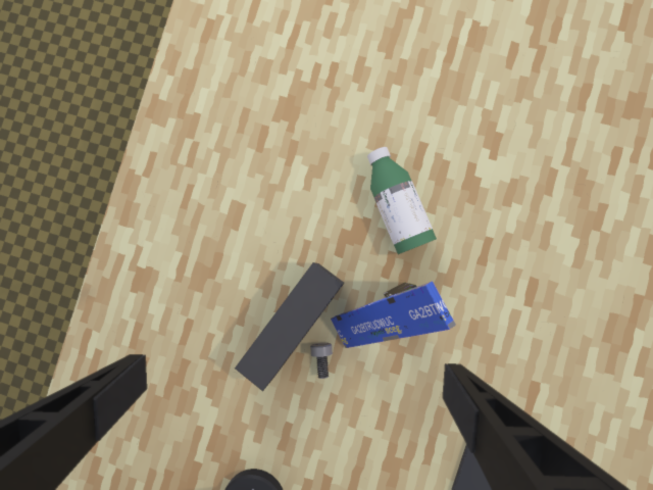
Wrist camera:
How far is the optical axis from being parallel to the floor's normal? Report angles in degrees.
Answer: 6
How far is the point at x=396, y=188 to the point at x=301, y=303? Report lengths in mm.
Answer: 193
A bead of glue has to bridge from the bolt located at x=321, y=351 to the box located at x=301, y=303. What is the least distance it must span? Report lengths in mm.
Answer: 14
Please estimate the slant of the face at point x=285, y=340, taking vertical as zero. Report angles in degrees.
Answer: 90
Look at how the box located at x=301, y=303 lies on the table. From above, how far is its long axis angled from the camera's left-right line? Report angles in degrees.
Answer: 53
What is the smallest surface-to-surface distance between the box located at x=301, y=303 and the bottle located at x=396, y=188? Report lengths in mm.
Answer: 84
